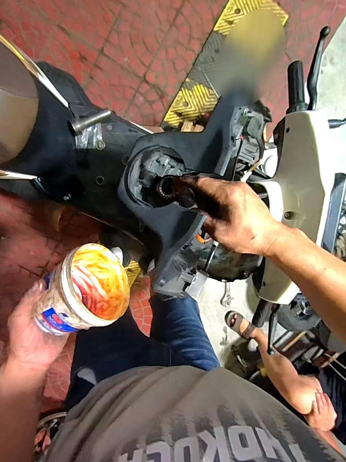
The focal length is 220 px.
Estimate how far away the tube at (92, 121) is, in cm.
77.3
